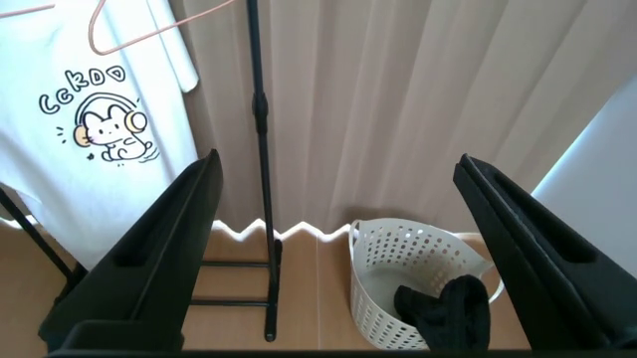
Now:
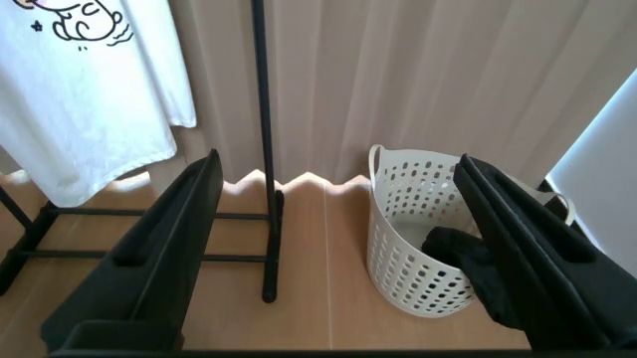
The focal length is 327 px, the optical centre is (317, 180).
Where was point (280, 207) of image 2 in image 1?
[278, 255]
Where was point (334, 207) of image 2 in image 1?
[325, 254]
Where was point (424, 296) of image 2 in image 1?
[393, 341]
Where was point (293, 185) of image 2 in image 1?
[289, 234]
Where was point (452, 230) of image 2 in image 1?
[413, 291]
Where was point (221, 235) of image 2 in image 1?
[229, 281]
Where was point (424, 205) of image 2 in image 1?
[399, 256]
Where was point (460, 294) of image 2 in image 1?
[419, 342]
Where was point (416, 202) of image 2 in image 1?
[392, 254]
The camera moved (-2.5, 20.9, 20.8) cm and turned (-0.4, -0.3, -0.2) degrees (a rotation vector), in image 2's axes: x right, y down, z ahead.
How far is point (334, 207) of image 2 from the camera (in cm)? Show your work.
In image 1: (325, 254)
Lens distortion: small
Corrected for the turn = (325, 254) rotated by (0.4, 0.3, 0.2) degrees = (326, 252)
Disparity in y = 252 - 207 = 45 px
Pixels from centre = 252 - 180 = 72 px
Depth = (focal length · move down - pixels from centre · move ahead) / disparity = (327 · 20.9 - 72 · 20.8) / 45 = (6834.3 - 1497.6) / 45 = 5336.7 / 45 = 118.6 cm
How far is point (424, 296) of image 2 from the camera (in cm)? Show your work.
In image 1: (393, 341)
Lens distortion: small
Corrected for the turn = (393, 341) rotated by (0.4, 0.3, 0.2) degrees = (394, 339)
Disparity in y = 339 - 296 = 43 px
Pixels from centre = 339 - 180 = 159 px
Depth = (focal length · move down - pixels from centre · move ahead) / disparity = (327 · 20.9 - 159 · 20.8) / 43 = (6834.3 - 3307.2) / 43 = 3527.1 / 43 = 82.0 cm
